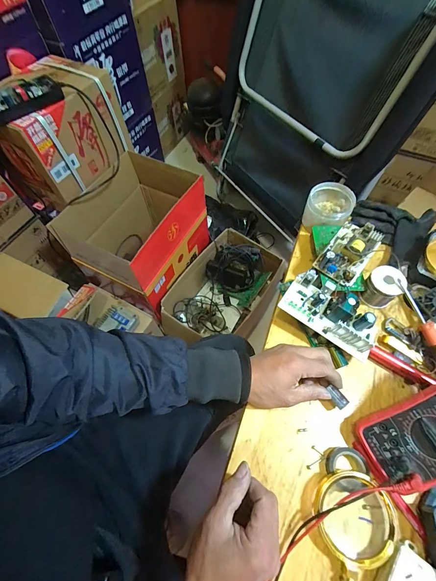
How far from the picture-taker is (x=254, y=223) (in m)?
1.206

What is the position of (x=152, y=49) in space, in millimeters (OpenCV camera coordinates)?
(-258, -953, 1084)

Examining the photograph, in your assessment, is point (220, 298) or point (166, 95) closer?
point (220, 298)

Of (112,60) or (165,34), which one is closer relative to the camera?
(112,60)

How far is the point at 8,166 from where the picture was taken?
0.776m

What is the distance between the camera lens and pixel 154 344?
35.5cm

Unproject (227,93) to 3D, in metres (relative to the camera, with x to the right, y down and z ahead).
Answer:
(0.037, -0.754, 1.052)

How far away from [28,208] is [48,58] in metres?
0.413

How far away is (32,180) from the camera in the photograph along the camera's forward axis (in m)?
0.789

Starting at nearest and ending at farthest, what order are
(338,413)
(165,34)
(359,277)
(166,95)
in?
(338,413) → (359,277) → (165,34) → (166,95)

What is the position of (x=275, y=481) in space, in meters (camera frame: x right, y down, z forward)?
(0.074, 0.248, 0.356)

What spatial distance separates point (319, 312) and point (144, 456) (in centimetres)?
35.7

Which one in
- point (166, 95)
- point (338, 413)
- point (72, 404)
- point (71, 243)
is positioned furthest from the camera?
point (166, 95)

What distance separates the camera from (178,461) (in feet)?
1.450

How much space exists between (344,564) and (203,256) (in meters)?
0.801

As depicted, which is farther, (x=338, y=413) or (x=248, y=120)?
(x=248, y=120)

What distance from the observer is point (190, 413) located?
44.3cm

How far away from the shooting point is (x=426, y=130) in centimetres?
92.5

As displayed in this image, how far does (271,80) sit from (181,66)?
56.5 cm

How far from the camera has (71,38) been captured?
77.2 centimetres

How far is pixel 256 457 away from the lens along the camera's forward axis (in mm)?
371

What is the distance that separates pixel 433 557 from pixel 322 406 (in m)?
0.182

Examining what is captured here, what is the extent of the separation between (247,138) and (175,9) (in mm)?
625
